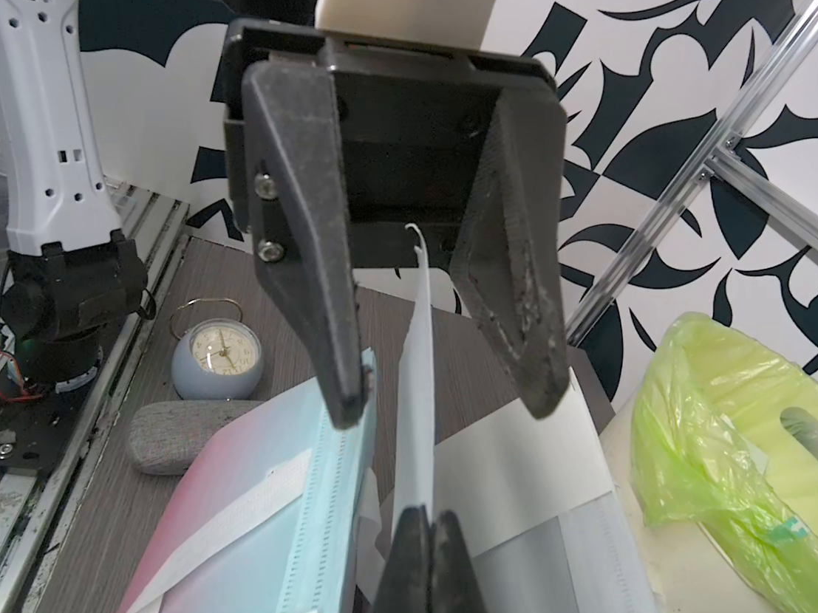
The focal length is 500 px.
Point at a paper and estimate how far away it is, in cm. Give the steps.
Location: (524, 468)
Edge pixels: (491, 414), (543, 521)
Size in pixels = √((543 − 491)² + (521 − 414)²) = 119 px
Physical size ≈ 8.3 cm
Depth = focal length × physical size / size in pixels = 500 × 8.3 / 119 = 34.9 cm
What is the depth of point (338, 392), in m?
0.096
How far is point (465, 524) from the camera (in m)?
0.338
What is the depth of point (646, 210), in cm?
87.4
